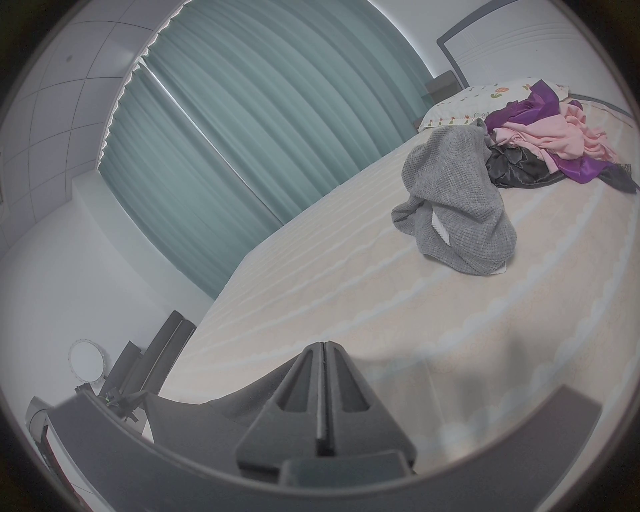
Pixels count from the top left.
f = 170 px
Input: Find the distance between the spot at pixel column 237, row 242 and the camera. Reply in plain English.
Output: The spot at pixel column 237, row 242 is at a depth of 171.8 cm.
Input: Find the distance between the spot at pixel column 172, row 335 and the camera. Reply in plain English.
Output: The spot at pixel column 172, row 335 is at a depth of 145.1 cm.
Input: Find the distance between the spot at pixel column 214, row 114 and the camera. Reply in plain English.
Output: The spot at pixel column 214, row 114 is at a depth of 100.0 cm.
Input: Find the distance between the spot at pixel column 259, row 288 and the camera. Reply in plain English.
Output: The spot at pixel column 259, row 288 is at a depth of 56.8 cm.
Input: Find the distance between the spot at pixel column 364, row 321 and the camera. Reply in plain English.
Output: The spot at pixel column 364, row 321 is at a depth of 21.1 cm.
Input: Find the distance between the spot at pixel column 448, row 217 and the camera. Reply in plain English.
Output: The spot at pixel column 448, row 217 is at a depth of 16.1 cm.
